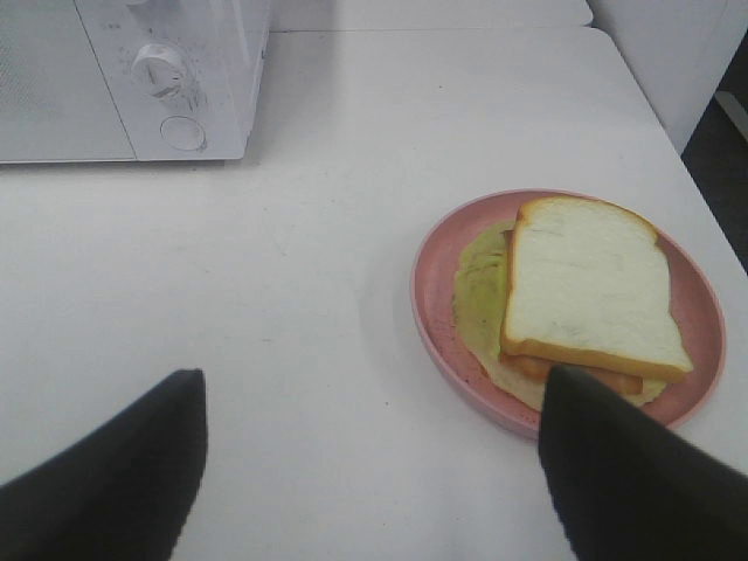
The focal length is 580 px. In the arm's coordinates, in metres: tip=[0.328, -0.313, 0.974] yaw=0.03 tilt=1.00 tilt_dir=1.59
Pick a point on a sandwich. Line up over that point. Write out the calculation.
Sandwich: pixel (589, 288)
Where the gripper would land: below the picture
Error right in the picture ≈ 0.149 m
Error up in the picture ≈ 0.163 m
Picture right, in the arm's axes = (cos(yaw), sin(yaw)) = (cos(0.03), sin(0.03)) = (1.000, 0.030)
Picture up, in the arm's axes = (-sin(yaw), cos(yaw)) = (-0.030, 1.000)
Move = error right * picture right + error up * picture up = 0.149 * (1.000, 0.030) + 0.163 * (-0.030, 1.000) = (0.144, 0.167) m
Target = tip + move = (0.328, -0.313) + (0.144, 0.167) = (0.472, -0.146) m
Distance to move = sqrt(0.144^2 + 0.167^2) = 0.221 m
Already lined up (within 0.02 m)? 0.221 >= 0.02, so no
